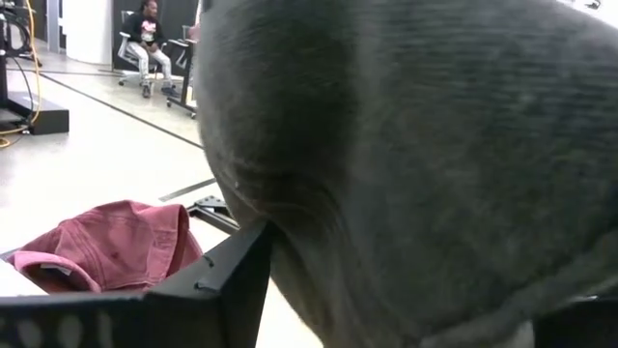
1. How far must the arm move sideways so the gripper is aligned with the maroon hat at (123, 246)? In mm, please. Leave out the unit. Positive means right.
-247
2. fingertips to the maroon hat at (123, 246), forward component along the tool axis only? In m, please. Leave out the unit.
0.237
